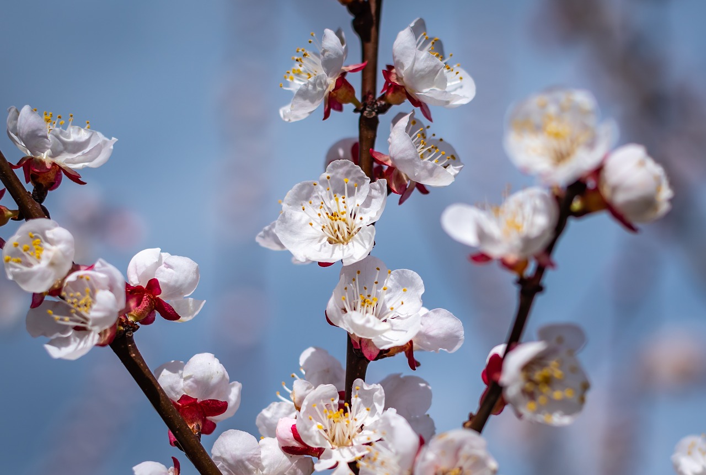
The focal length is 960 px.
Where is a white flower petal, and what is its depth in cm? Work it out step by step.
Position in the image: (439, 331)
Endpoints: (413, 337), (463, 329)
Size in the image = √((463 - 413)² + (337 - 329)²) = 51 px
Real size ≈ 1.4 cm
Distance from the camera = focal length × real size / size in the image = 960 × 1.4 / 51 = 26.4 cm
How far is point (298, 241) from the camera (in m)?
0.281
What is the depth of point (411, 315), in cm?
26.6
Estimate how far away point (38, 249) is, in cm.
24.2
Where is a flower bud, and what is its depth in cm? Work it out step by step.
Position in the image: (635, 184)
Endpoints: (612, 151), (658, 217)
Size in the image = √((658 - 612)² + (217 - 151)²) = 80 px
Real size ≈ 1.7 cm
Distance from the camera = focal length × real size / size in the image = 960 × 1.7 / 80 = 20.4 cm
